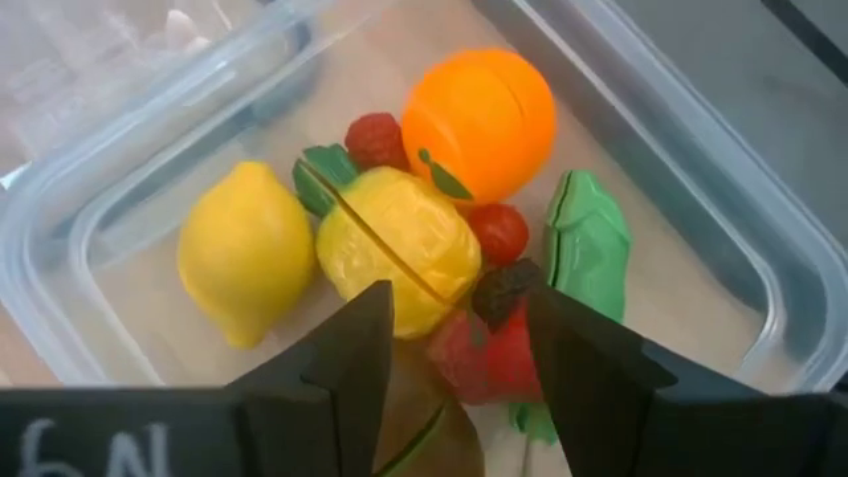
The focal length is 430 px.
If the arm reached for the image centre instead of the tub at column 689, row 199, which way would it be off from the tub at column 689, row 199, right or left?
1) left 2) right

1) left

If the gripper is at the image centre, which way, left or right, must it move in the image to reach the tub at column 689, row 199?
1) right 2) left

1) right

